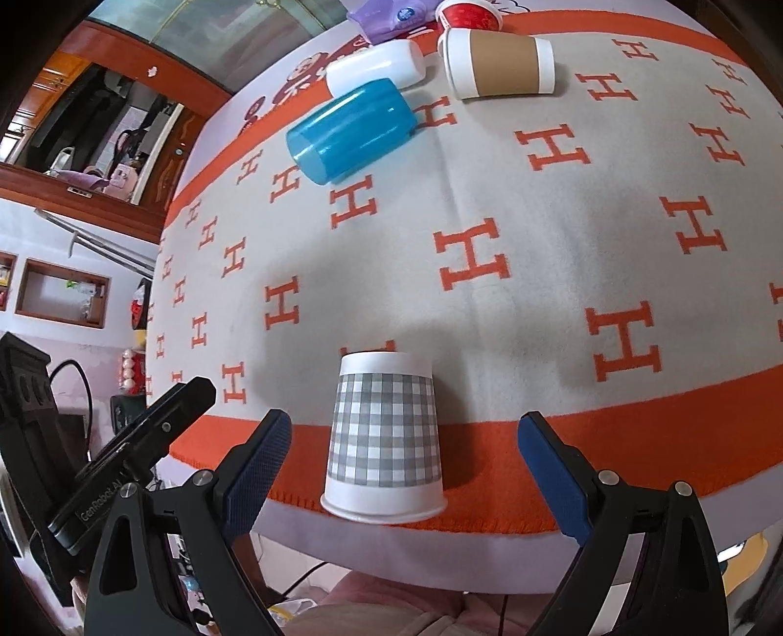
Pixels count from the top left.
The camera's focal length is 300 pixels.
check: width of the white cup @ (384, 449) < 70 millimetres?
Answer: yes
